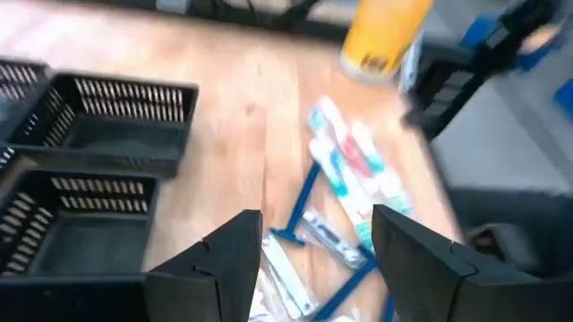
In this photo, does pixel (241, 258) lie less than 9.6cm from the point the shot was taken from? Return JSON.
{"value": true}

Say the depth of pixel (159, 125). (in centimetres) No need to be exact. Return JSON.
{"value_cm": 36}

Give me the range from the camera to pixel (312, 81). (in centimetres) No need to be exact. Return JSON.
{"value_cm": 47}

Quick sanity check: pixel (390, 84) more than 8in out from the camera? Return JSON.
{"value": true}

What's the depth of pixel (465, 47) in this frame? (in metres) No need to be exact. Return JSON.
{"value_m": 0.61}

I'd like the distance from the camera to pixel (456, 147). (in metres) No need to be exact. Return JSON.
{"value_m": 1.67}

